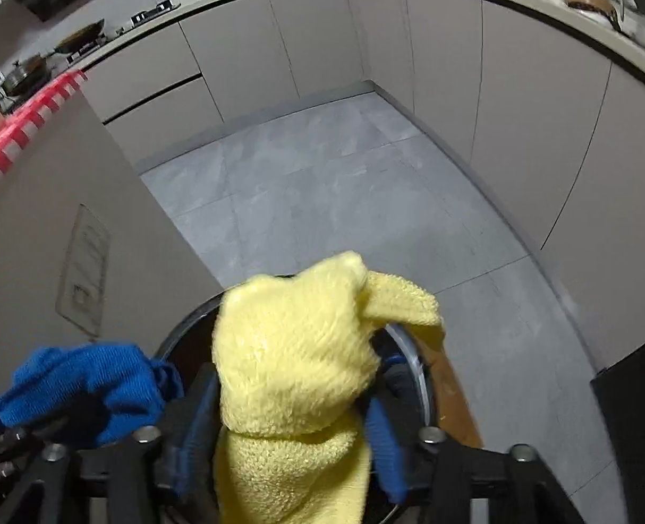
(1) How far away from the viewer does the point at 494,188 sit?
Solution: 1080 mm, roughly.
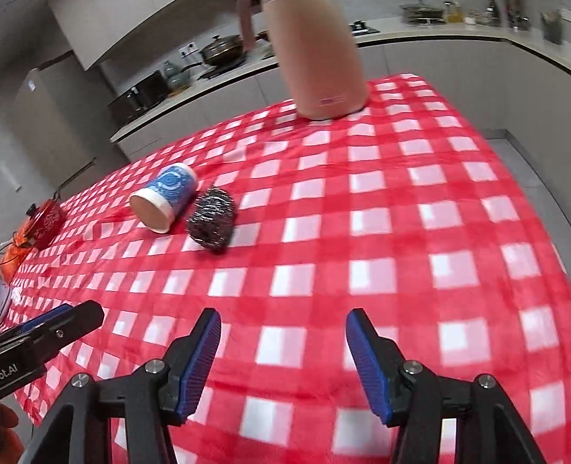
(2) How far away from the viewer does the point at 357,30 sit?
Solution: 1292 mm, roughly.
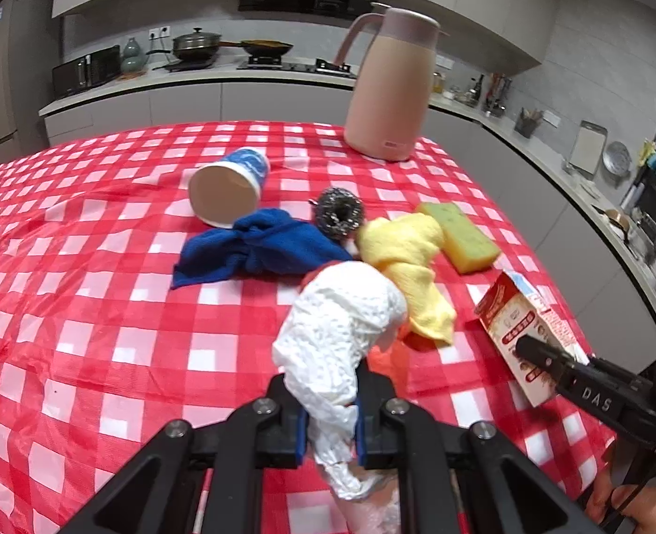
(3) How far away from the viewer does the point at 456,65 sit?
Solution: 1754 mm, roughly.
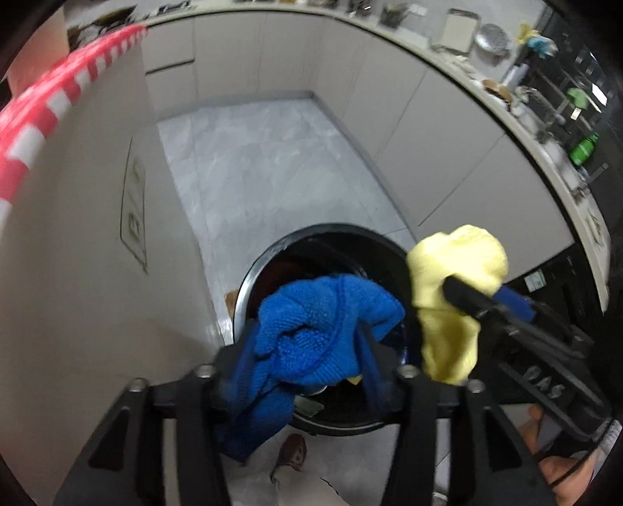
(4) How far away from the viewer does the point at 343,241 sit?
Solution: 312 mm, roughly.
